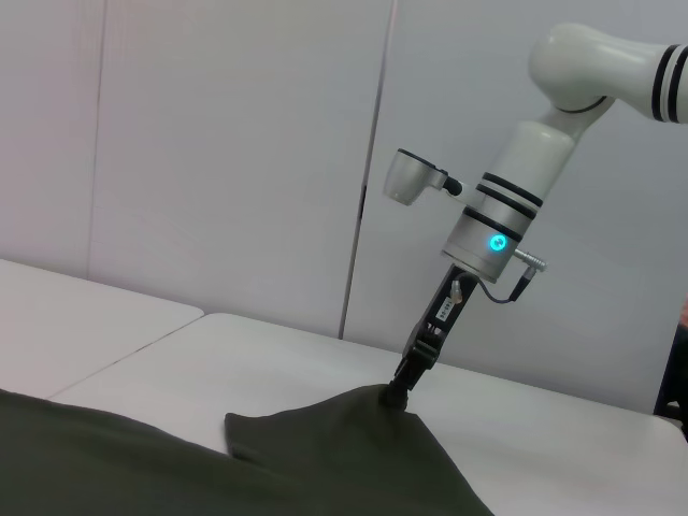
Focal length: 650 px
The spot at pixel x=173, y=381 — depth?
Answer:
roughly 65.8 cm
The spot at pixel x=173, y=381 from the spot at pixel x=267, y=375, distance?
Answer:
roughly 10.0 cm
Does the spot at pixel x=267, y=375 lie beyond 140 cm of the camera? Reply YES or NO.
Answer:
NO
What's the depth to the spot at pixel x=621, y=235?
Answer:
roughly 75.1 cm
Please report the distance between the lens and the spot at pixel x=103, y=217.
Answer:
roughly 91.1 cm
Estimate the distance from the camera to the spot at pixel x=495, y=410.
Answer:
roughly 70.1 cm
